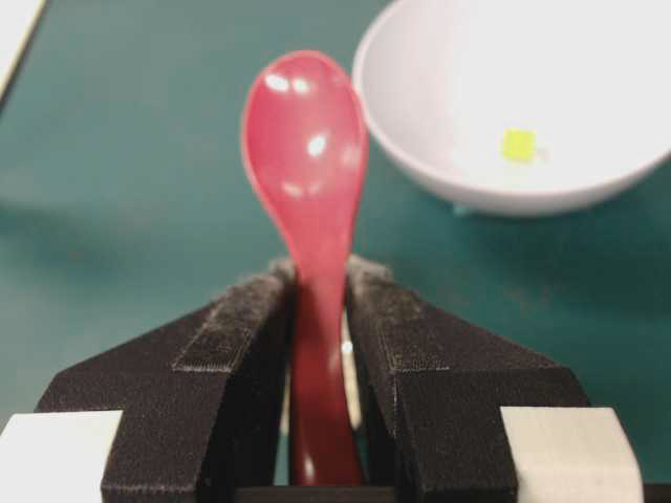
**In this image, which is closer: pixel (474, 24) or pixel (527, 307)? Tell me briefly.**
Pixel (527, 307), it seems.

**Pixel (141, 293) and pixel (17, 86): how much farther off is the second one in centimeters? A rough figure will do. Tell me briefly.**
Roughly 13 centimetres.

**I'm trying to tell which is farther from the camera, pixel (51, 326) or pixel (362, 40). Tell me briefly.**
Farther: pixel (362, 40)

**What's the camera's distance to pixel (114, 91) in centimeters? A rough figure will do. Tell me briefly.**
Estimated at 46 centimetres.

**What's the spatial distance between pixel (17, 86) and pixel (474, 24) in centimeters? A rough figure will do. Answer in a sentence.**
It comes to 32 centimetres.

